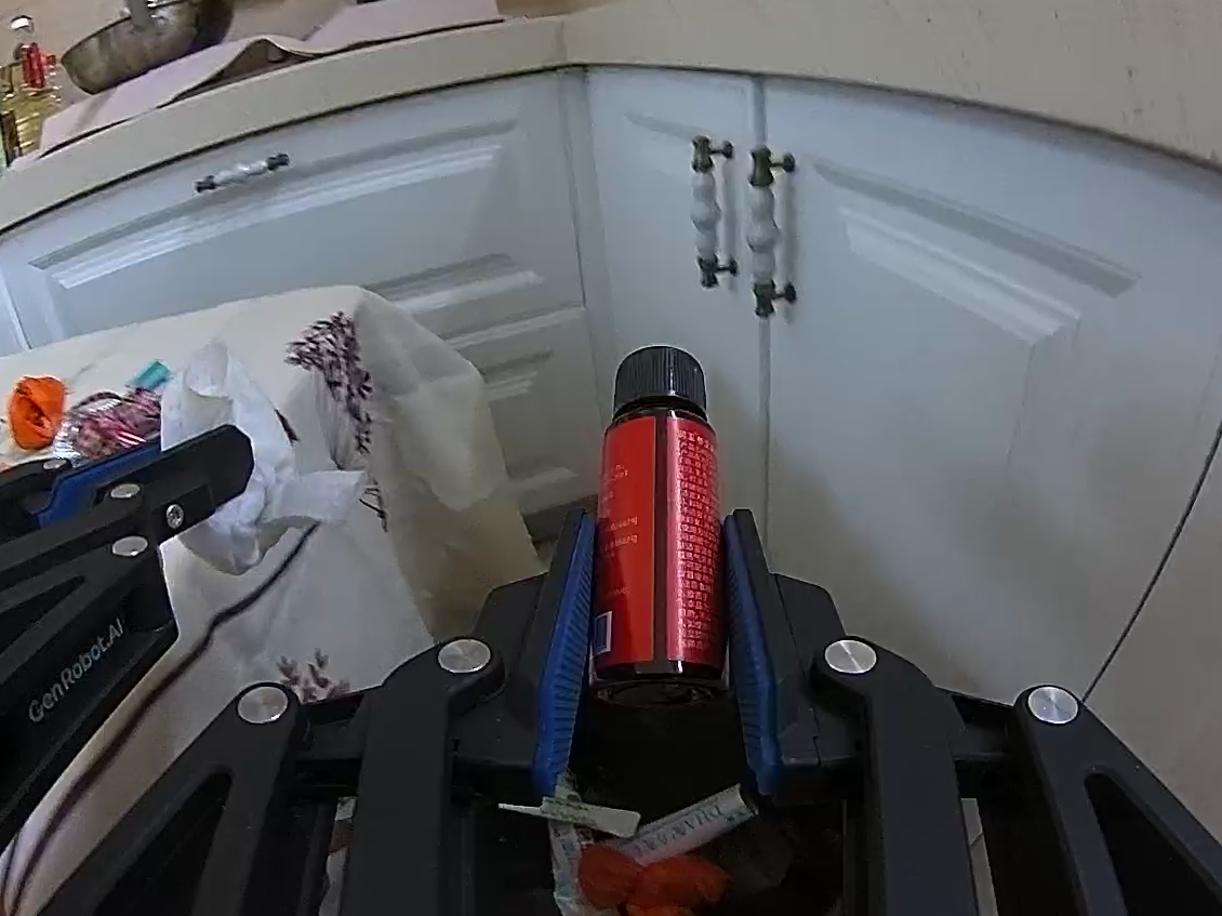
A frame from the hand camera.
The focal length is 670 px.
the red bottle grasp width = 22 millimetres
the red bottle depth value = 119 millimetres
